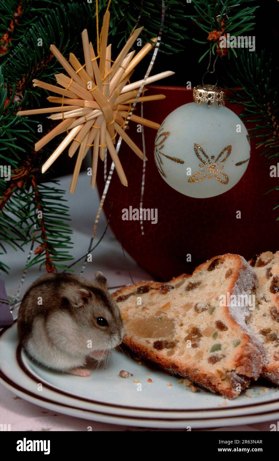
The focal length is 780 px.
The width of the stollen slice at (196, 324) is 104 mm.
A straight line from the straw star ornament at (96, 102) to the stollen slice at (196, 324) would be 156 mm long.
Side to side, the width of the straw star ornament at (96, 102) is about 114 mm.
Measured across, the glass christmas ornament at (202, 145) comes to 58 mm.
The maximum extent of the gold ornament cap at (209, 95) is roughly 20 mm.
Taking depth into account, the glass christmas ornament at (202, 145) and the gold ornament cap at (209, 95) are 32 mm apart.
